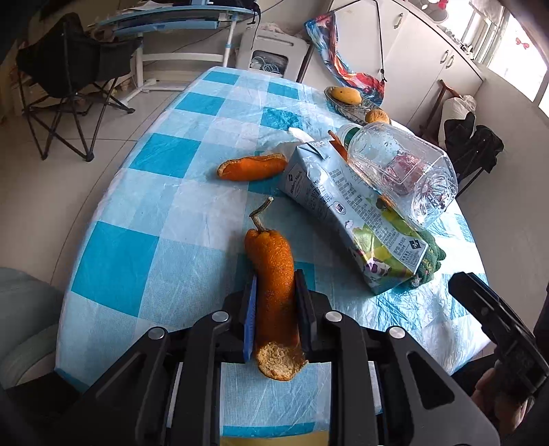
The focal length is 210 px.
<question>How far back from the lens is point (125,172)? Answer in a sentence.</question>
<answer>Point (125,172) sits 14.5cm from the camera.</answer>
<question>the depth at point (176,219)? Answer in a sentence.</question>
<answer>The range from the camera to point (176,219) is 13.7cm.</answer>
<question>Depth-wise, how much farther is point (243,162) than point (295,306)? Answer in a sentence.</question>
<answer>Measured from the camera, point (243,162) sits behind point (295,306) by 6.3cm.</answer>
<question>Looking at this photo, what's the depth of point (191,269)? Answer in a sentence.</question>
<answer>Point (191,269) appears at a camera distance of 12.1cm.</answer>
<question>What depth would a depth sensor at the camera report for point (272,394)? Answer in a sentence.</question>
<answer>From the look of it, point (272,394) is 9.0cm from the camera.</answer>
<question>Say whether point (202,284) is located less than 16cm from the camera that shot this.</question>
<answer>yes</answer>
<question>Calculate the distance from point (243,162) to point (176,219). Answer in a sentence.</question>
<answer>From point (243,162) to point (176,219) it is 6.8cm.</answer>
